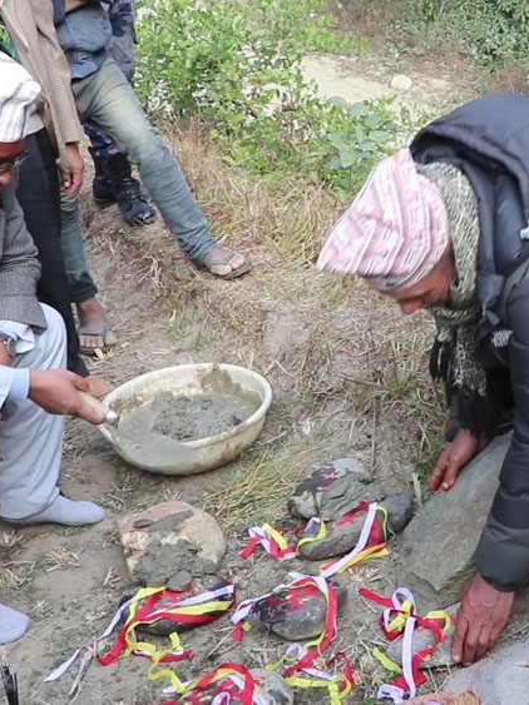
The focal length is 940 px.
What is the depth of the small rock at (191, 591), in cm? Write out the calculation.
Edges: (141, 633), (228, 580)
Actual span: about 29.1 cm
Span in the image = sqrt((228 - 141)^2 + (633 - 580)^2) = 102 px
Depth = focal length * actual span / span in the image = 940 * 29.1 / 102 = 268.2 cm
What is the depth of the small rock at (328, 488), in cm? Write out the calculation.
Edges: (288, 511), (370, 472)
Actual span: about 28.6 cm
Span in the image = sqrt((370 - 288)^2 + (511 - 472)^2) = 91 px
Depth = focal length * actual span / span in the image = 940 * 28.6 / 91 = 295.4 cm
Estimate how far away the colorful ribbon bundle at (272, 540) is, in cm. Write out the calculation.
Edges: (241, 551), (297, 553)
Actual span: about 17.5 cm
Span in the image = sqrt((297 - 241)^2 + (553 - 551)^2) = 56 px
Depth = focal length * actual span / span in the image = 940 * 17.5 / 56 = 293.8 cm
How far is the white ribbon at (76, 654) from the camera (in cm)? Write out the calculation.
Edges: (49, 682), (133, 598)
Actual span: about 33.2 cm
Span in the image = sqrt((133 - 49)^2 + (682 - 598)^2) = 119 px
Depth = focal length * actual span / span in the image = 940 * 33.2 / 119 = 262.3 cm
